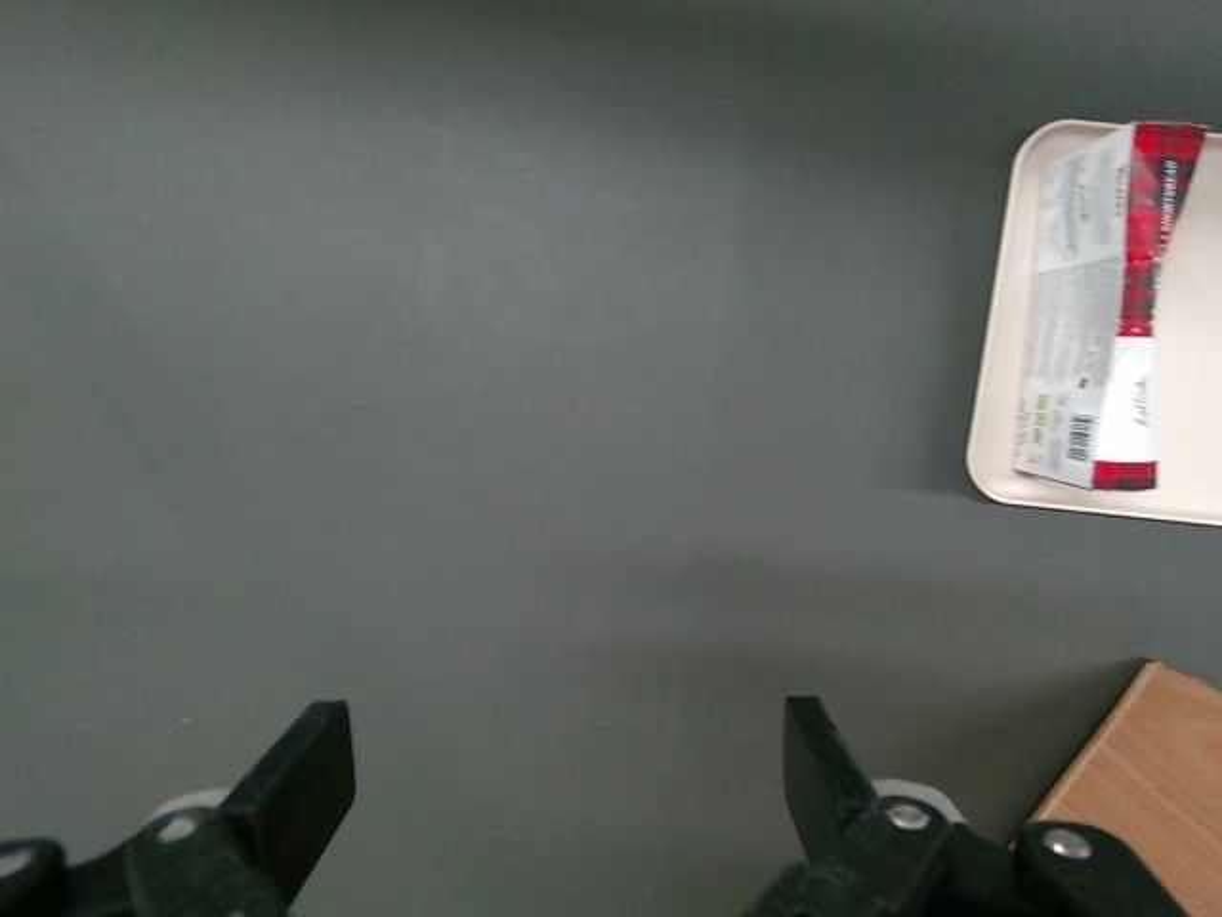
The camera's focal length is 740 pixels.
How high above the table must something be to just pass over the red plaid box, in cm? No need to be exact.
Its top is 10 cm up.
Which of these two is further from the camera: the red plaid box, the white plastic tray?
The white plastic tray is deeper.
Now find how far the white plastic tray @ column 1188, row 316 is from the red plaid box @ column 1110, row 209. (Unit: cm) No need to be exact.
approx 14 cm
